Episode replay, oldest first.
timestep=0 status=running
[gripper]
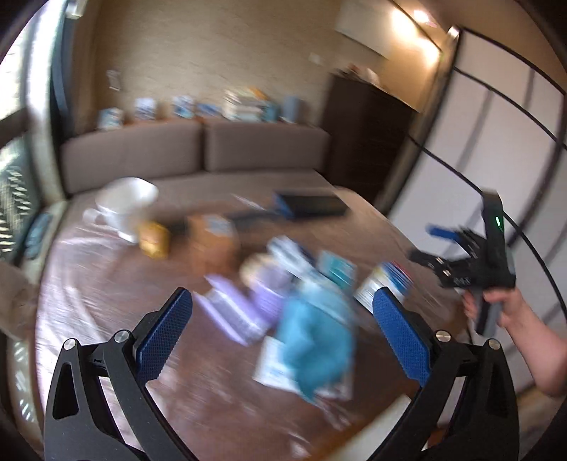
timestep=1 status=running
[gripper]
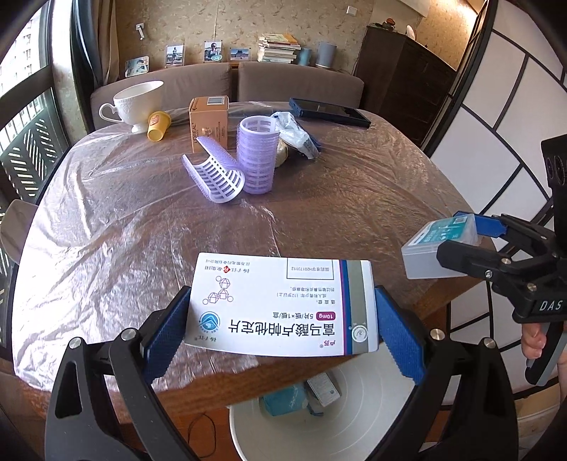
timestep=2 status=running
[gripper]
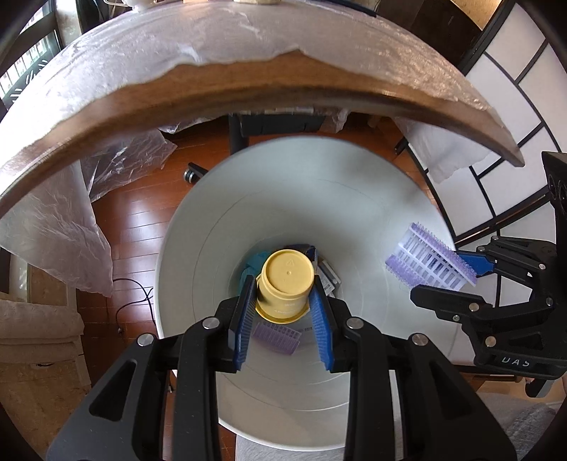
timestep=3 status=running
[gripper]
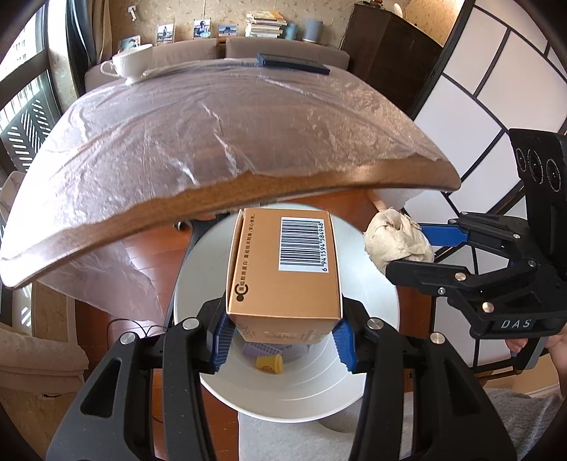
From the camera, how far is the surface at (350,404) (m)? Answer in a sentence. That's 0.17 m.
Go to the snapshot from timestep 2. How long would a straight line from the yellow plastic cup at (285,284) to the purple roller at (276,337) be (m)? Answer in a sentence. That's roughly 0.25 m.
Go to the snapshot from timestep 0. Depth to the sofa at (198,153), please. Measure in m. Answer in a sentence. The sofa at (198,153) sits about 1.23 m away.
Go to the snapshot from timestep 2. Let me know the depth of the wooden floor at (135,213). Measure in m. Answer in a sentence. That's 0.87 m.
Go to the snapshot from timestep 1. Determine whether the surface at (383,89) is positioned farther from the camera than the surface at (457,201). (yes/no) yes
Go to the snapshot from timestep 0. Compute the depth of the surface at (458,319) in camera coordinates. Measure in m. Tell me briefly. Around 0.28 m.
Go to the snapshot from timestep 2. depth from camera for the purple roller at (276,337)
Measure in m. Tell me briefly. 0.31 m from the camera.
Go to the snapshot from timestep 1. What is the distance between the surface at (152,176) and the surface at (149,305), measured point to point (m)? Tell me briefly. 0.15 m or so.
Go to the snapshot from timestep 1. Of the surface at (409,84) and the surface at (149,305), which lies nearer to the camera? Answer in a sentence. The surface at (149,305) is nearer the lens.
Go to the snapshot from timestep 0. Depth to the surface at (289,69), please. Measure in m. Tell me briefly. Looks like 1.37 m.
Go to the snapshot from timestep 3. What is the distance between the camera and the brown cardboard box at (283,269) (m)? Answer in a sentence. Its depth is about 0.09 m.
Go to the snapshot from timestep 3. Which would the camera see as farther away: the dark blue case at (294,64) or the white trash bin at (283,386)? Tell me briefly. Farther: the dark blue case
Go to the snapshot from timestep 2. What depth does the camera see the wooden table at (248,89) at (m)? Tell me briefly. Roughly 0.07 m from the viewpoint.
